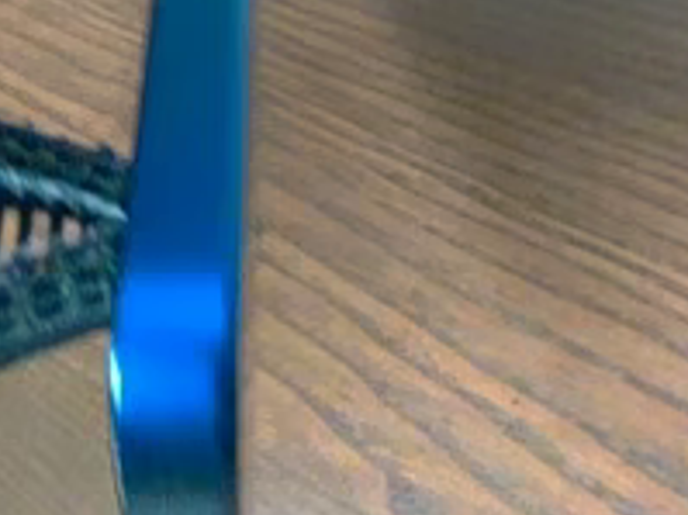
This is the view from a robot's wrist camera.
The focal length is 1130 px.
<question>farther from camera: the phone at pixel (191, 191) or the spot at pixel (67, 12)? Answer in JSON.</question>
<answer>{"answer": "spot at pixel (67, 12)"}</answer>
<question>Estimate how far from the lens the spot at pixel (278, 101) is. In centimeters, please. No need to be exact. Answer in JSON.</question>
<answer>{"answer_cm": 37}</answer>
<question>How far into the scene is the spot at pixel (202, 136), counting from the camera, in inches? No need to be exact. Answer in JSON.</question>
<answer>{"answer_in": 3}</answer>
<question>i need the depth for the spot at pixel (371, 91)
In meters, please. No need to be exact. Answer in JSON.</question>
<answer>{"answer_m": 0.36}</answer>
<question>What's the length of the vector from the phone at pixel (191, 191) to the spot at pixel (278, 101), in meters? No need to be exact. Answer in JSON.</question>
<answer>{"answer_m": 0.30}</answer>
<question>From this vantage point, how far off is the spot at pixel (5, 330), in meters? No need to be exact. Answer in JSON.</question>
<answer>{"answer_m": 0.15}</answer>
